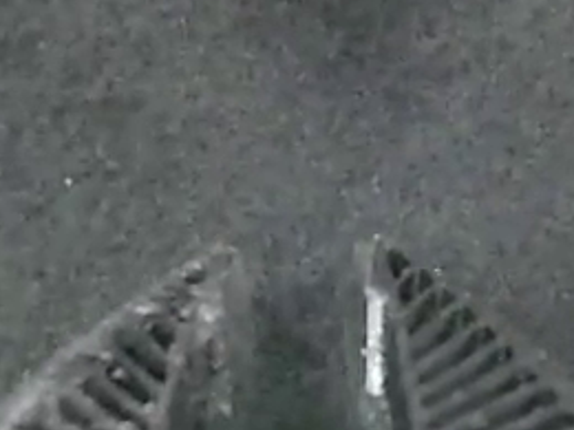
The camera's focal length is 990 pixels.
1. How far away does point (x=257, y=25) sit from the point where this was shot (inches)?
It's 6.6 in away.
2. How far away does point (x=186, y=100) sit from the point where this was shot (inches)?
It's 6.4 in away.
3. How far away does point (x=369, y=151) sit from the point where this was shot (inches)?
It's 6.6 in away.
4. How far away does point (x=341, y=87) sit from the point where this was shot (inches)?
It's 6.7 in away.
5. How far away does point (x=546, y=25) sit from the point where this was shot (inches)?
It's 7.2 in away.
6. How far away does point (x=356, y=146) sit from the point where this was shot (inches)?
It's 6.6 in away.
